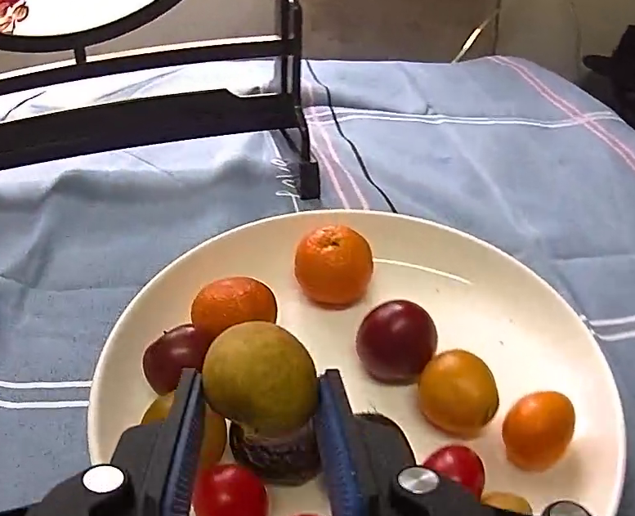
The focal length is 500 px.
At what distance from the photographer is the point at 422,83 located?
60.5 centimetres

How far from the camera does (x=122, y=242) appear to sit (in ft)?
1.117

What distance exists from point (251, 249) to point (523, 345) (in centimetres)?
17.0

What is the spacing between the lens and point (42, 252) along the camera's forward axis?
31.5cm

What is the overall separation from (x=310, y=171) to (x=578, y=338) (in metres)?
0.238

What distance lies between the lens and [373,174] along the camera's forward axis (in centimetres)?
42.5

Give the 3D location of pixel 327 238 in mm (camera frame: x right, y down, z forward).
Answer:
(5, -11, 279)

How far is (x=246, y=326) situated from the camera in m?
0.118

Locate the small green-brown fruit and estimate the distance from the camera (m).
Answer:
(260, 379), 0.107 m

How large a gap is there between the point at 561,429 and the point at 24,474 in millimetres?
254

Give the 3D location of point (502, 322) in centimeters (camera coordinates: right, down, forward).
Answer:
(11.1, 3.8, 28.4)

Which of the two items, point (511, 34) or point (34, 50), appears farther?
point (511, 34)

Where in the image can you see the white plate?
[577, 313]

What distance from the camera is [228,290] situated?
0.813 feet

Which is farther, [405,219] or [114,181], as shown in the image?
[114,181]

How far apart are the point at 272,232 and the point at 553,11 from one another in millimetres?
1200

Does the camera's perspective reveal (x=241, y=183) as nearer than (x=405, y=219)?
No

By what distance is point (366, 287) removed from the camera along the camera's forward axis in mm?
303

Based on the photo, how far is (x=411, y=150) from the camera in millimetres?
464
